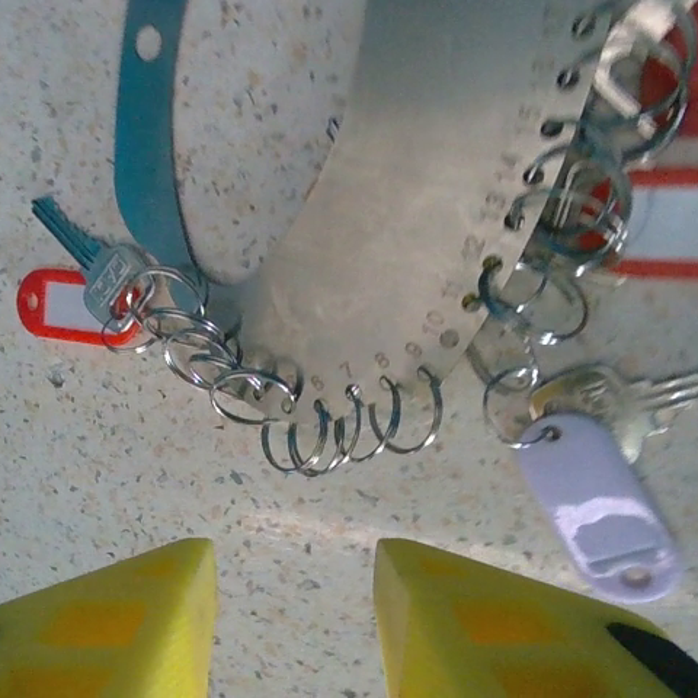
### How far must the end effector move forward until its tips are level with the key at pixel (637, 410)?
3.9 cm

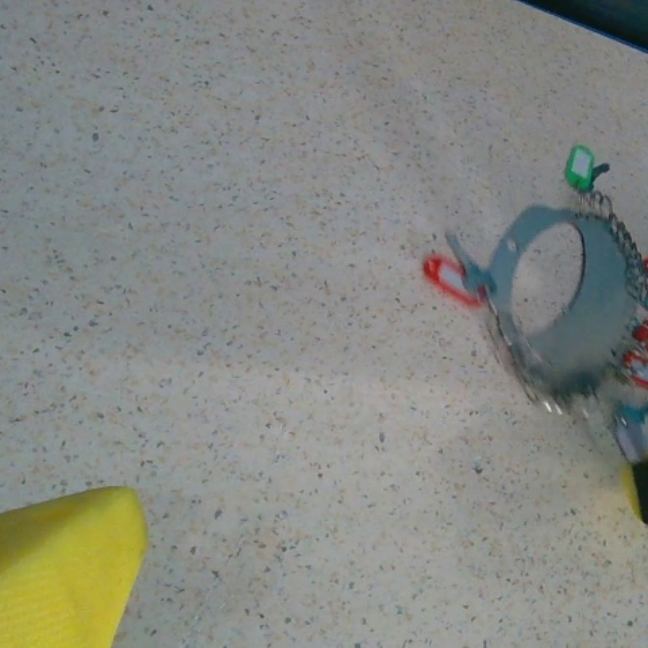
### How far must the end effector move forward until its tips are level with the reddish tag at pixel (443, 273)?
26.3 cm

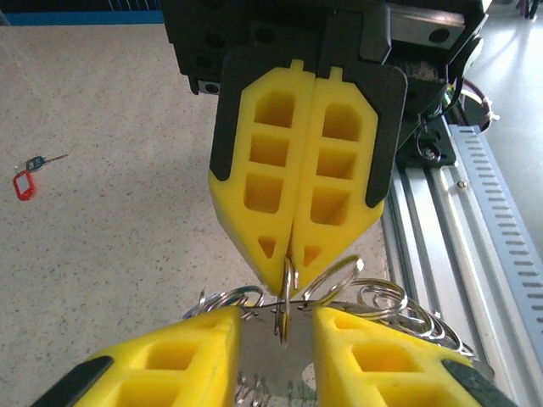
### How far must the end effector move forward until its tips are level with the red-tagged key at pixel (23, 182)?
29.7 cm

